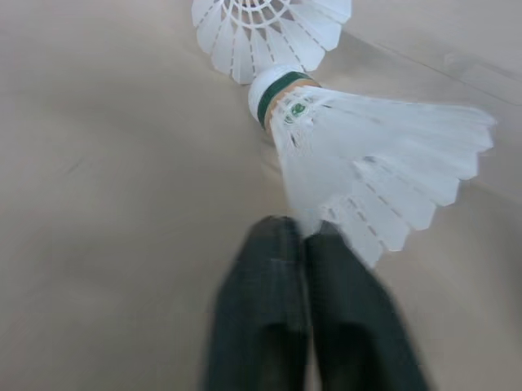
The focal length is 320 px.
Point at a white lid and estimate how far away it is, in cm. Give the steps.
Position in the image: (269, 76)
Edges: (249, 107), (288, 64)
Span in the image = √((288 − 249)² + (107 − 64)²) = 58 px
Actual span ≈ 2.3 cm
Depth = focal length × actual span ÷ span in the image = 320 × 2.3 ÷ 58 = 12.7 cm
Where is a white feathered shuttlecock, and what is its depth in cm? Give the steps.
Position in the image: (249, 36)
Edges: (198, 41), (338, 41)
Span in the image = 338 − 198 = 140 px
Actual span ≈ 6.5 cm
Depth = focal length × actual span ÷ span in the image = 320 × 6.5 ÷ 140 = 14.9 cm
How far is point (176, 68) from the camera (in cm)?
13.7
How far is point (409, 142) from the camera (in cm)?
10.4
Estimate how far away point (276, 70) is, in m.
0.125
